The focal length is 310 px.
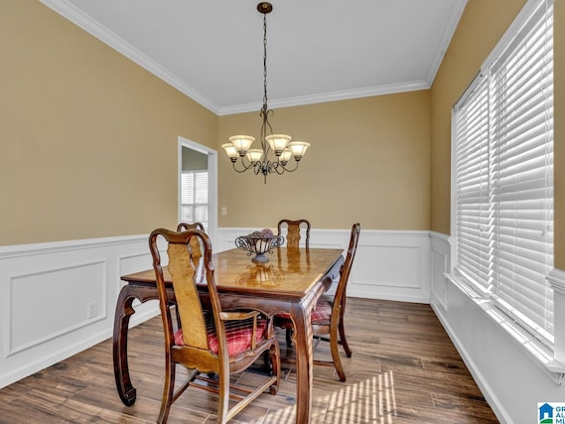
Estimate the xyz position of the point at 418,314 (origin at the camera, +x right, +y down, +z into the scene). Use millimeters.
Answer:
(1499, 1128, 3439)

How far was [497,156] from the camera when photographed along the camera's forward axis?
1854 mm

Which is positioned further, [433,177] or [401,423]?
[433,177]

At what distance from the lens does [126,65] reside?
3.04 m

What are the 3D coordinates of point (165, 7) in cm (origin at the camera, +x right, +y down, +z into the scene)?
(-92, -161, 241)

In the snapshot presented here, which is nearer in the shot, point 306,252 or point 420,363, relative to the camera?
point 420,363

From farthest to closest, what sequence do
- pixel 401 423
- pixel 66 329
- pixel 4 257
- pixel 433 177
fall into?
pixel 433 177 → pixel 66 329 → pixel 4 257 → pixel 401 423

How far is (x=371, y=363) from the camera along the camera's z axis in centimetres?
232

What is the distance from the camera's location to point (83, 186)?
8.49 ft

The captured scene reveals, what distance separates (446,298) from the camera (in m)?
2.95

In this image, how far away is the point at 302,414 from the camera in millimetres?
1465

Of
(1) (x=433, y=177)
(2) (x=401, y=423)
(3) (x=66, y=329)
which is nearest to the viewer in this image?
(2) (x=401, y=423)

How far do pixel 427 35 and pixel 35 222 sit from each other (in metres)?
3.60

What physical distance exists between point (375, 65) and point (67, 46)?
2.92 meters

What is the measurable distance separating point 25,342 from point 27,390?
13.4 inches

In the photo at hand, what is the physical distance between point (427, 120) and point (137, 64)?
340 cm

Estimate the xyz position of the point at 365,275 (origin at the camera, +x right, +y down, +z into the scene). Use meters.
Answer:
(1.10, 0.84, 4.09)

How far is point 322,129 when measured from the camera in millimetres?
4255

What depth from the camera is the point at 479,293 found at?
209cm

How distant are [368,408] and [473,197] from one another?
1619mm

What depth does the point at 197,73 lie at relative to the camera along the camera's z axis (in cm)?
356

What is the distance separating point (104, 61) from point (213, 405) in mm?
2972
